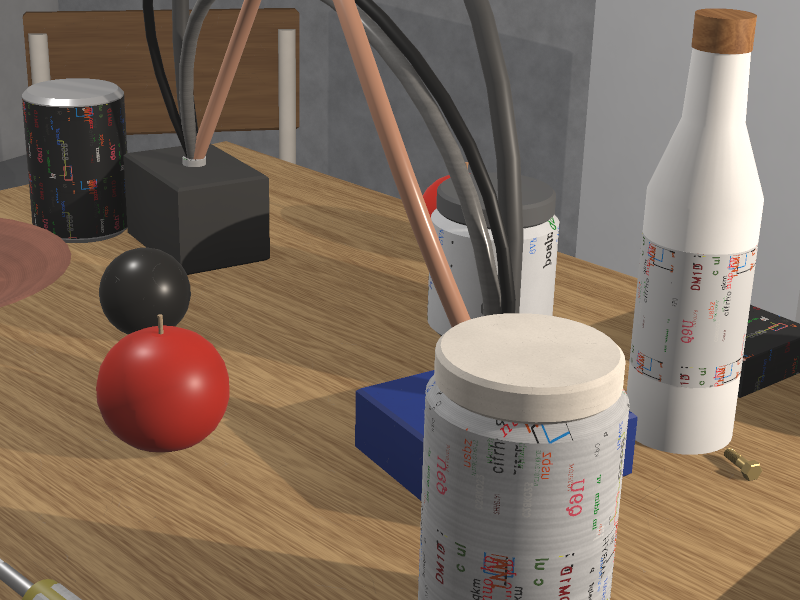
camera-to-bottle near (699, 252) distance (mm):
678
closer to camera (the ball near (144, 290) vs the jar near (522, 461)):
jar
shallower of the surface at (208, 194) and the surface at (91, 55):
surface at (208, 194)
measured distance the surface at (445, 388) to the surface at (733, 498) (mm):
246
